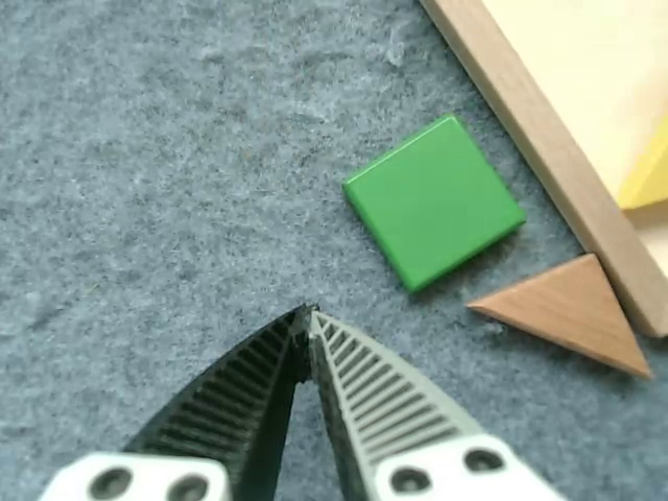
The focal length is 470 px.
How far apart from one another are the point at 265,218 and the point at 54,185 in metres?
0.065

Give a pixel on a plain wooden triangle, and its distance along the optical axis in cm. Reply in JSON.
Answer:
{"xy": [569, 313], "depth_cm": 11.7}

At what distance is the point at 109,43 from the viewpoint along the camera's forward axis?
0.467ft

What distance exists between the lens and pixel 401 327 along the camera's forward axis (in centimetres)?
13.1

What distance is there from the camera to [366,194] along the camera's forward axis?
4.88 inches

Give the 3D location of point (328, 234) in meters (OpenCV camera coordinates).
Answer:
(-0.001, -0.005, 0.134)

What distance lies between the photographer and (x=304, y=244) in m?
0.134

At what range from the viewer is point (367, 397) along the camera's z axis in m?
0.091

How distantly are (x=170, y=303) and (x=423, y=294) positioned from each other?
0.073 metres

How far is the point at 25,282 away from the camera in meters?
0.142

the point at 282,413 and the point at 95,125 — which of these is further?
the point at 95,125

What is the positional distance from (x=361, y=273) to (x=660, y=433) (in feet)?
0.290

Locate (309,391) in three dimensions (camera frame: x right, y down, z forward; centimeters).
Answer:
(-0.7, 4.0, 13.2)

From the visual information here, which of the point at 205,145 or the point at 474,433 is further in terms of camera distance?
the point at 205,145

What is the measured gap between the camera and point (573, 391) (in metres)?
0.125

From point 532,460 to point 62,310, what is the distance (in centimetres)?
14.0

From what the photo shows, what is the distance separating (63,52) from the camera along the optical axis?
0.144 m

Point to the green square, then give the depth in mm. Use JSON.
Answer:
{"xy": [432, 199], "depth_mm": 122}

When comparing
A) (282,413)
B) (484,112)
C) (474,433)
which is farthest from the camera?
(484,112)
